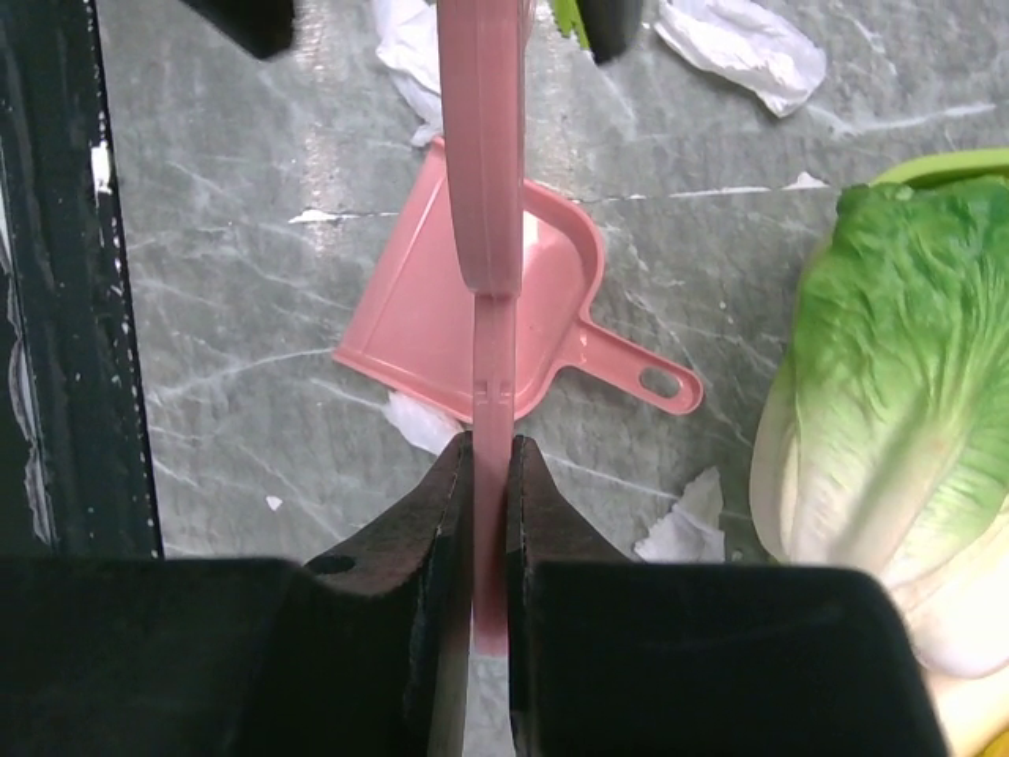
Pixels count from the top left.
Starting a slow downward pan at the top of the picture, which would a viewer see before the other: the handle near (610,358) or the cabbage? Answer: the handle
After turning the picture upside down, would the handle end up nearer the top edge than the cabbage? Answer: no
In standard pixel coordinates, does the cabbage have a smaller x-coordinate than the handle? Answer: no
Would a leftward swipe starting at the handle, as seen by the camera, head toward the cabbage? Answer: no
Which fits the blank to make this false, closer to or farther from: 'the cabbage is ___ the camera than the handle'? Answer: farther from
